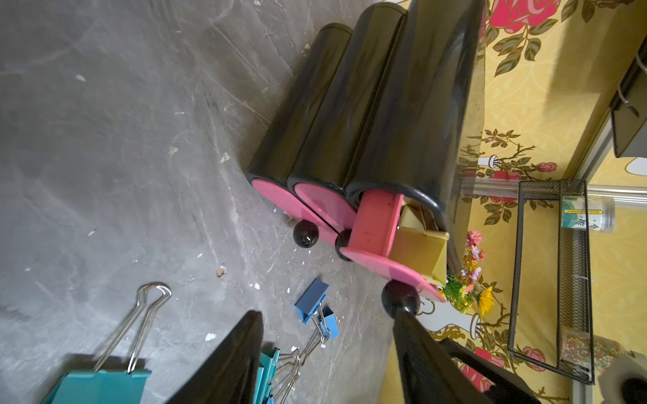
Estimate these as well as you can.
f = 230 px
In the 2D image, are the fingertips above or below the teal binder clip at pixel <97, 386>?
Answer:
Above.
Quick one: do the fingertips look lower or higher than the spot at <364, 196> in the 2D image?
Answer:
Lower.
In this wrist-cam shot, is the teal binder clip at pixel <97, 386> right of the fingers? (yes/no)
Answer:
No.
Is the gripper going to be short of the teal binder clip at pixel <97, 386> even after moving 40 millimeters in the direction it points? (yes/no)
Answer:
No.
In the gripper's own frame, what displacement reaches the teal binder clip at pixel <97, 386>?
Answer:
150 millimeters left, 85 millimeters down, 17 millimeters forward.
